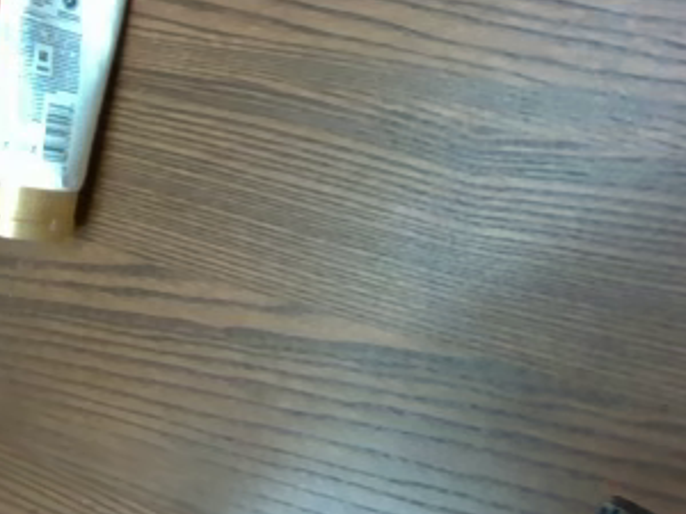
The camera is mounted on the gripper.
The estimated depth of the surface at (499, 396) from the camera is 0.313 metres.
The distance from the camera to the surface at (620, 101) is 0.295 metres.
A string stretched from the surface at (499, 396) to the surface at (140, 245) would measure 0.176 metres.
